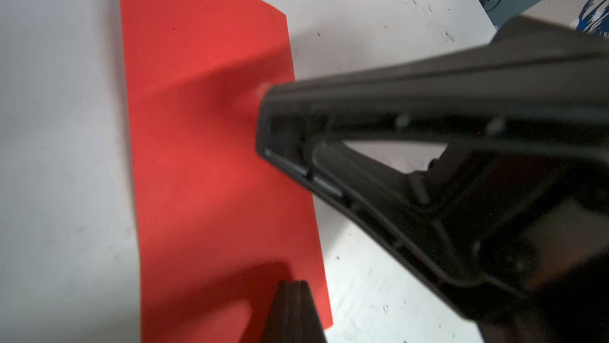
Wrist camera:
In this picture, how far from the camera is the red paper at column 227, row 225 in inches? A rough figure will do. 4 inches
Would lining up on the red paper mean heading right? No
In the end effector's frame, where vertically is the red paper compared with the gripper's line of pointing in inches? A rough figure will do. Up 1 inch
